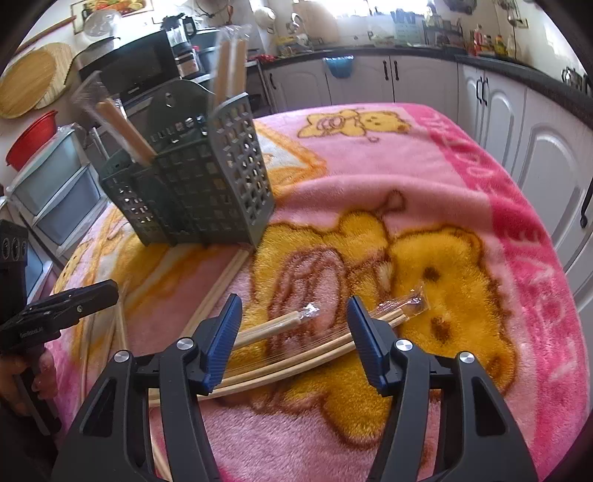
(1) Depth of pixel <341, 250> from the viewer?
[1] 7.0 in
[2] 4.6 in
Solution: [1] 7.0 in
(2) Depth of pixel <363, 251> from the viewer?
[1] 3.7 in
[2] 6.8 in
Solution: [2] 6.8 in
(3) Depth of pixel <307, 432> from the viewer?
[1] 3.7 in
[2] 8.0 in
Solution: [1] 3.7 in
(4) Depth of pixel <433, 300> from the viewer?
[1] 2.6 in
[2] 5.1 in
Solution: [2] 5.1 in
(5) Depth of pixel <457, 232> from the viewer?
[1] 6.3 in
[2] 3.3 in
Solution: [1] 6.3 in
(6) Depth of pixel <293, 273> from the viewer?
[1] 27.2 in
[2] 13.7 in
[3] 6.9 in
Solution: [3] 6.9 in
